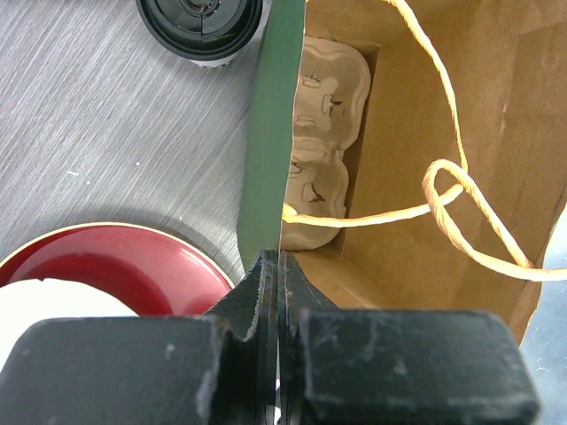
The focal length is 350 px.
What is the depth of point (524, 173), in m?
0.16
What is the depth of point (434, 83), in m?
0.22
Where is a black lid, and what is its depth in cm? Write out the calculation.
Pixel: (199, 30)
Opposite edges: (150, 30), (254, 30)
Size in the image = 254 - 150 = 104 px
Real size ~ 7.4 cm
Depth = focal length * real size / size in the image = 350 * 7.4 / 104 = 24.9 cm
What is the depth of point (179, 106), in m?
0.36
